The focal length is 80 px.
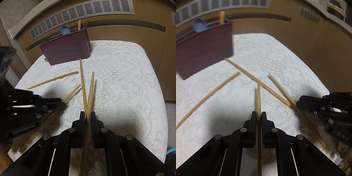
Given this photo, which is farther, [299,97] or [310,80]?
[310,80]

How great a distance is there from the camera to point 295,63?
239mm

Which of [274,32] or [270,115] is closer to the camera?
[270,115]

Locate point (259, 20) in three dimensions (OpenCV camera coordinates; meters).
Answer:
(-0.014, -0.296, 0.277)

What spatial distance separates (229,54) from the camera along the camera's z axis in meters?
0.194

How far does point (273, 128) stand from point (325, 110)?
0.078 meters

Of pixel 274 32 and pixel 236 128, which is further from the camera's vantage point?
pixel 274 32

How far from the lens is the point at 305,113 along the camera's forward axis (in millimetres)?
148

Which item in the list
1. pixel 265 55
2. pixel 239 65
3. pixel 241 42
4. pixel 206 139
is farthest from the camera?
pixel 241 42

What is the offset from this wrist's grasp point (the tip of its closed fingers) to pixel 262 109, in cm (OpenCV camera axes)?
(0.6, -0.3, 1.5)

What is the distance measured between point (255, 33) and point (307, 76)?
28.3 cm

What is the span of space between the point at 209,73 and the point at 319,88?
29.3 cm

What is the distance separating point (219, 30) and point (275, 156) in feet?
0.845

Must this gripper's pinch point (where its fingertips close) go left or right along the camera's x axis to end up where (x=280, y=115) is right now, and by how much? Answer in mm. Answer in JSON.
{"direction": "right", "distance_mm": 39}

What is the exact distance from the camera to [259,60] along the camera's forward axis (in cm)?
21.6

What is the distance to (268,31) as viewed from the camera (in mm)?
342

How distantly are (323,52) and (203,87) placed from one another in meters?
0.886

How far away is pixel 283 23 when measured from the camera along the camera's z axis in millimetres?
334

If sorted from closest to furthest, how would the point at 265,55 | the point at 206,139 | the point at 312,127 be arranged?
the point at 206,139 → the point at 312,127 → the point at 265,55

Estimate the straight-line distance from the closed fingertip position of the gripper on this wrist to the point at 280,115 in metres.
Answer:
0.041

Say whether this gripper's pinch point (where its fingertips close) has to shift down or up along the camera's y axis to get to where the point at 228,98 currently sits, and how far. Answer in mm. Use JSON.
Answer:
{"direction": "up", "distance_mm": 21}

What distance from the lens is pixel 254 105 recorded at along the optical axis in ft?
0.478

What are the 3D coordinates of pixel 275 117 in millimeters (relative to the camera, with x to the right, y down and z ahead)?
(20, 52, 138)

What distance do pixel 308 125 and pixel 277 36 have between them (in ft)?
1.438

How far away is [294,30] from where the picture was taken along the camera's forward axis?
401 millimetres

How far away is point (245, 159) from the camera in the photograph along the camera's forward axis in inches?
3.55

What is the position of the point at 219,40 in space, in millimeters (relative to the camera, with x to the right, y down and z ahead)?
(-97, -108, 144)
